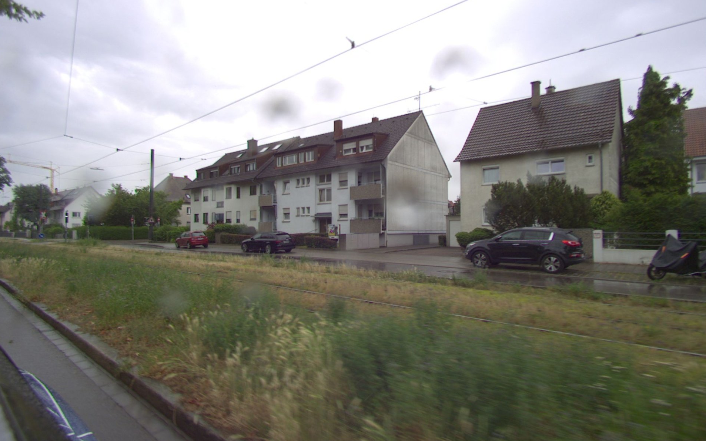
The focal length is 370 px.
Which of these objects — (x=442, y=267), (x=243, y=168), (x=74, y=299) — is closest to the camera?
(x=74, y=299)

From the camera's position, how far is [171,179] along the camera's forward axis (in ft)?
253

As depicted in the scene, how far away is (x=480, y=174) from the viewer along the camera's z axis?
2476cm

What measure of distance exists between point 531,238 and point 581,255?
179 cm

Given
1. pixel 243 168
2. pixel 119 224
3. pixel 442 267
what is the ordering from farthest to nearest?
pixel 119 224 → pixel 243 168 → pixel 442 267

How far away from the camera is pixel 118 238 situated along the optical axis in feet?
182

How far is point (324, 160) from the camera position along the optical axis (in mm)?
35534

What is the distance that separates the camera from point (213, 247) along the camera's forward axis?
36.7 meters

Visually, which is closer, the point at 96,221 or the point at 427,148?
the point at 427,148

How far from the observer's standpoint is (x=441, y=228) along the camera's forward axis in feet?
120

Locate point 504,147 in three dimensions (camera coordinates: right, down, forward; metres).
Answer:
(9.98, -4.69, 24.46)

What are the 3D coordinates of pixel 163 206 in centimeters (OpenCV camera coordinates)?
(-3394, -238, 6555)

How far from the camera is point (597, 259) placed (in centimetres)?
1624

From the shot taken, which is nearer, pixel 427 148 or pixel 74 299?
pixel 74 299

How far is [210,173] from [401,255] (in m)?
32.3

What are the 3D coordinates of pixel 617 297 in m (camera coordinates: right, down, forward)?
(5.79, 1.64, 8.20)

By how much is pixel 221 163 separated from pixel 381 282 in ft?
155

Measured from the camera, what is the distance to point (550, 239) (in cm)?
1368

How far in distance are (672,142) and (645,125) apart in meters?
1.81

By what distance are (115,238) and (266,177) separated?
32270mm

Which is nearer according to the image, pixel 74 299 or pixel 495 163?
pixel 74 299

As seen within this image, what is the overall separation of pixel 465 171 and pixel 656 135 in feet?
36.9

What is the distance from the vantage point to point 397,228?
3067cm
